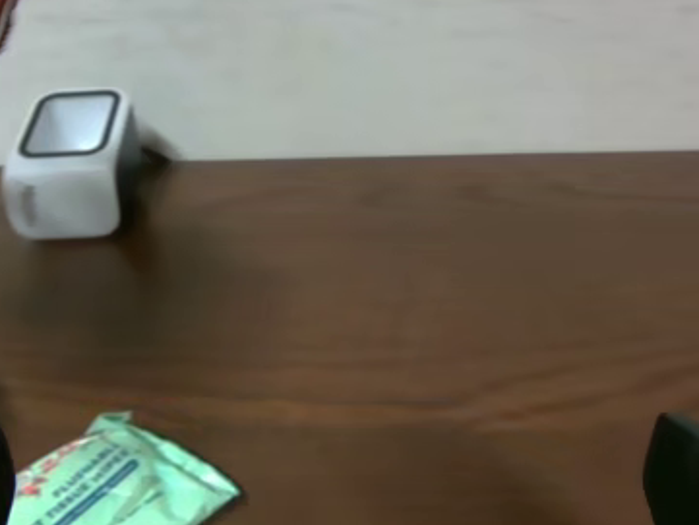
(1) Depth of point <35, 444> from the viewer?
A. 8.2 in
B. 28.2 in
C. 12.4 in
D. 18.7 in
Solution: C
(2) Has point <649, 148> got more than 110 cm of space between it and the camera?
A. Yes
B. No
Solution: B
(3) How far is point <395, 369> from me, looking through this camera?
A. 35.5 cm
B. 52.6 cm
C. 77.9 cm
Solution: A
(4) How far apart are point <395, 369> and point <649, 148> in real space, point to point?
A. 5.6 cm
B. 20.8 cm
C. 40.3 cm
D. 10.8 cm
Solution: C
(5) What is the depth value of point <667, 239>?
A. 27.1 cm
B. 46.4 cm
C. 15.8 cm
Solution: B
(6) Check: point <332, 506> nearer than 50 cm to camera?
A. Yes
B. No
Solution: A
